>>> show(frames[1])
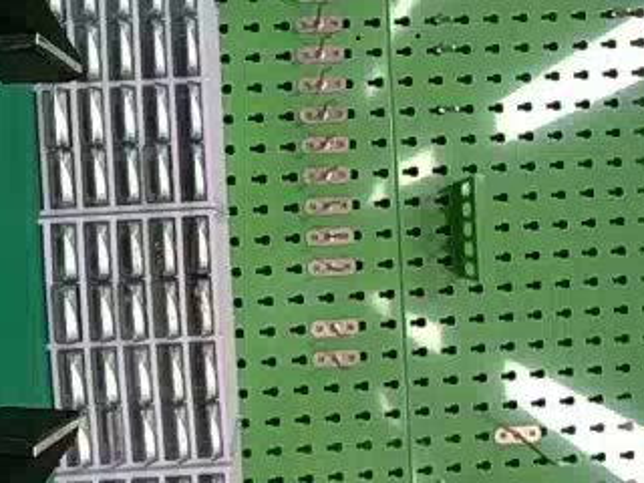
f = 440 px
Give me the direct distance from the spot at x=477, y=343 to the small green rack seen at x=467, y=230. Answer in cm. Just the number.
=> 19.5
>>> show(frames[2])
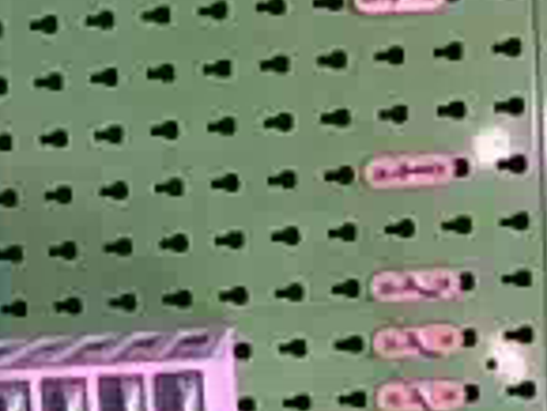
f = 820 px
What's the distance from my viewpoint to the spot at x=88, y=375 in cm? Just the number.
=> 57.2
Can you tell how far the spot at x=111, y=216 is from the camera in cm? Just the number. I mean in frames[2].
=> 72.0
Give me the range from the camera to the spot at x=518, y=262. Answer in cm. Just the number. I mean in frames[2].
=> 70.8
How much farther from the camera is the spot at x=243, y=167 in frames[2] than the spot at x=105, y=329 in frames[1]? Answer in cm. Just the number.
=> 18.7
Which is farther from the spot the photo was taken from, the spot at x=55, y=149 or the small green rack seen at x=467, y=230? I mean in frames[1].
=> small green rack seen at x=467, y=230
